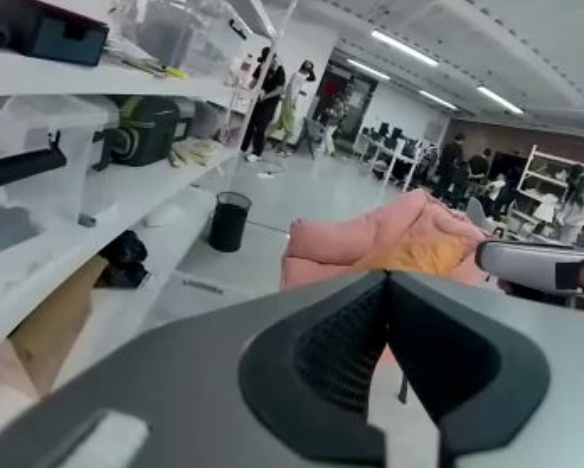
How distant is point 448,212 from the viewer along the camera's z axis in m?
1.042

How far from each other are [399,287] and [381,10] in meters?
4.266

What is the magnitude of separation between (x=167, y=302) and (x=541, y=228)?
10.932 ft

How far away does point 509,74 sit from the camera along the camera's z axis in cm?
244.5

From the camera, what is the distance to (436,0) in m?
1.564

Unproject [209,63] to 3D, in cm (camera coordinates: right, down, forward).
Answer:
(-38.9, -66.0, 93.0)

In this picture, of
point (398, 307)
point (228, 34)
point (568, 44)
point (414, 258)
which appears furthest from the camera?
point (568, 44)

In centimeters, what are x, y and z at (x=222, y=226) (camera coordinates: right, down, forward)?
(-44.8, -4.0, 176.4)

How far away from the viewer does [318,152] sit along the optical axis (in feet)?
16.051

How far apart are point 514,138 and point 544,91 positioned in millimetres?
1599

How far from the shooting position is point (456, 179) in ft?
12.497

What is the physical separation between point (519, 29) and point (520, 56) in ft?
1.267

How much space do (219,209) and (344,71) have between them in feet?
12.902

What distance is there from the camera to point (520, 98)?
2.867 meters

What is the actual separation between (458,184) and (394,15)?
316.5 centimetres

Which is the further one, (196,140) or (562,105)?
(562,105)

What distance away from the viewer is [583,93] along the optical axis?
166.6cm

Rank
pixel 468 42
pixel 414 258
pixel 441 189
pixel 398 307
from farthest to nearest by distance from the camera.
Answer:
pixel 441 189
pixel 468 42
pixel 414 258
pixel 398 307

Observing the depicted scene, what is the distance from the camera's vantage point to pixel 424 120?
13.872 feet

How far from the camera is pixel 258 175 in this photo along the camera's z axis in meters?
3.306

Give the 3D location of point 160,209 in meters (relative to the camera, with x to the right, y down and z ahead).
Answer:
(-0.768, -0.107, 1.539)

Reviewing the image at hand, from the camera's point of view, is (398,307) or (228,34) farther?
(228,34)
